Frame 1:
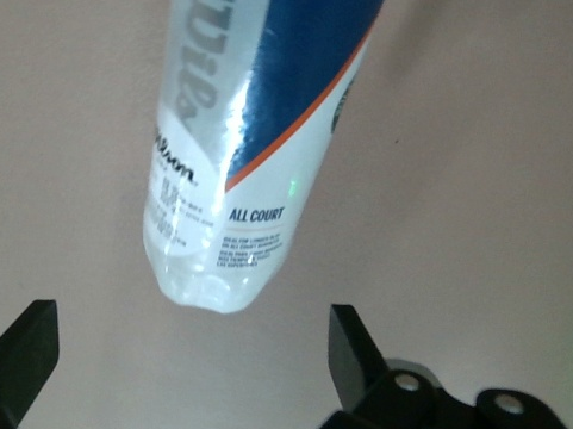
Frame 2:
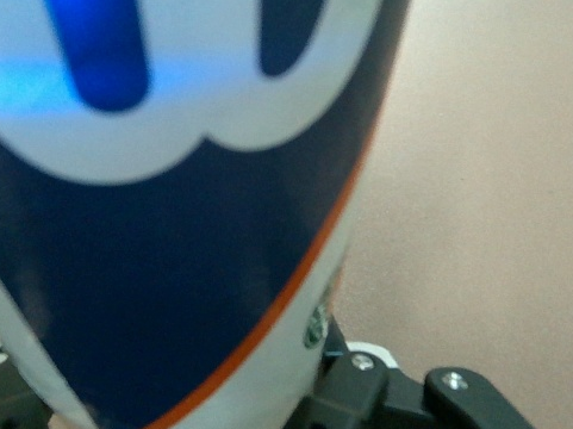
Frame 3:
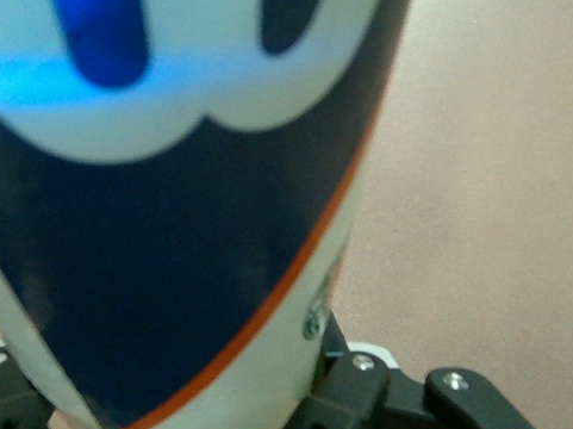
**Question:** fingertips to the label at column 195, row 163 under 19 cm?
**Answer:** Yes

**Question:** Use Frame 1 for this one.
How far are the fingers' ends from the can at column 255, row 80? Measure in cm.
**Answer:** 9.1 cm

